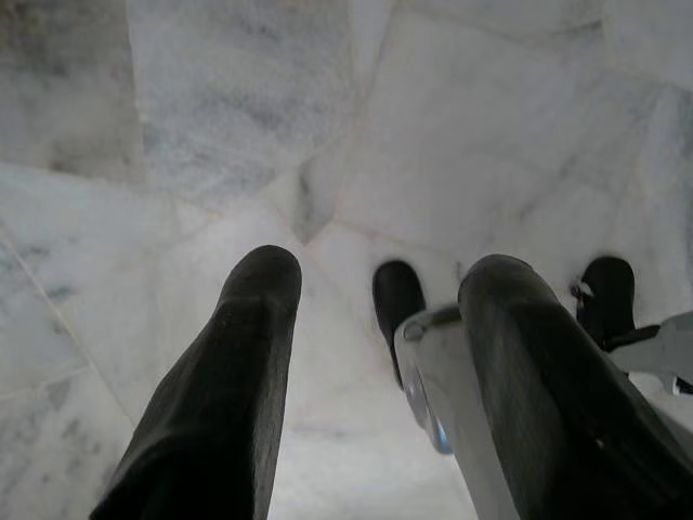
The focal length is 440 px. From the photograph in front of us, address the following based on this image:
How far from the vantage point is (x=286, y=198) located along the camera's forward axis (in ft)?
2.083

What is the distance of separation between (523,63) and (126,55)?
21.98 inches

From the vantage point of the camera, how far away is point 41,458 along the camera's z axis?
26.99 inches

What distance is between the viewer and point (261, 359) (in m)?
0.065

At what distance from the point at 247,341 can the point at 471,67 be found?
2.091 feet

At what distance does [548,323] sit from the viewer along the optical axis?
73 millimetres

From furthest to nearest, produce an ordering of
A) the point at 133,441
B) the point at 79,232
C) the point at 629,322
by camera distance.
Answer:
the point at 79,232, the point at 629,322, the point at 133,441

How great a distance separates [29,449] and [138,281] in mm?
325

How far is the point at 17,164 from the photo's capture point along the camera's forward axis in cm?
63.9

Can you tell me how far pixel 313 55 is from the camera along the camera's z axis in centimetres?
61.2

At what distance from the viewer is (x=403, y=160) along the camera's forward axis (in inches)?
24.63

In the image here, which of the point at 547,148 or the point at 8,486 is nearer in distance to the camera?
the point at 547,148

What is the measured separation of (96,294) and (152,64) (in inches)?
13.58

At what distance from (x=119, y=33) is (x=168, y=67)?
83 millimetres

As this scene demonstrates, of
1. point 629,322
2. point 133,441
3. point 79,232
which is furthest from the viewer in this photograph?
point 79,232

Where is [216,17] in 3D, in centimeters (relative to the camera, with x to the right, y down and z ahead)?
(-19.0, -33.7, 60.9)

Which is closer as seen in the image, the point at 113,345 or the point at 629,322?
the point at 629,322

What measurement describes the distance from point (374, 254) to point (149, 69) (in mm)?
412

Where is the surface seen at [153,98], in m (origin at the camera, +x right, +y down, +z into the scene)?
(-0.285, -0.231, 0.625)

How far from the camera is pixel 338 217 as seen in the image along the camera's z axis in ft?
2.087

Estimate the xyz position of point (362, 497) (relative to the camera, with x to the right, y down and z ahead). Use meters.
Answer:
(0.015, 0.366, 0.676)

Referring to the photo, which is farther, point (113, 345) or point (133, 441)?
point (113, 345)

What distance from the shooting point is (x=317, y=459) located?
0.672 meters
